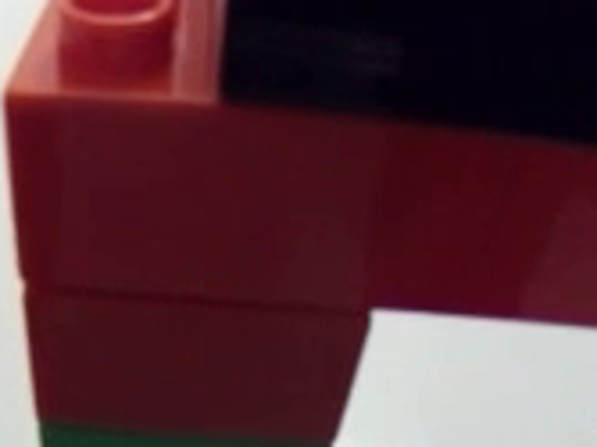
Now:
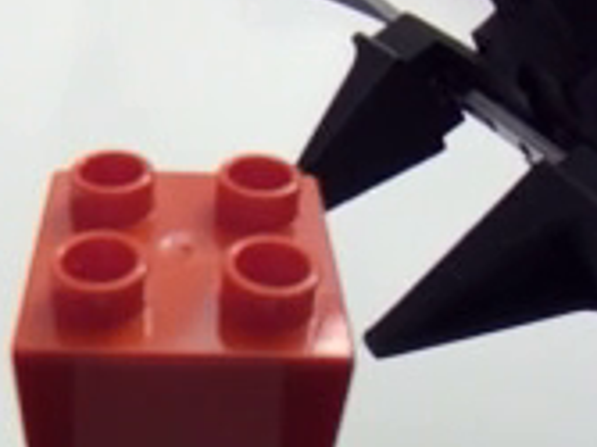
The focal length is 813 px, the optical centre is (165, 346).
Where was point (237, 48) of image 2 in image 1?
out of view
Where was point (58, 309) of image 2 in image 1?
moved
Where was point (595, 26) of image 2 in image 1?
out of view
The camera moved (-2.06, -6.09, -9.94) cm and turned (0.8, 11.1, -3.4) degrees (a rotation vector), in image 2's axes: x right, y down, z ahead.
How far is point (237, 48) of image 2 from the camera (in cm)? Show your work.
In image 1: out of view, so can't triangulate
Depth ≈ 71.9 cm
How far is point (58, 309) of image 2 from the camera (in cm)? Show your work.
In image 1: it moved, so can't triangulate
Depth ≈ 7.6 cm
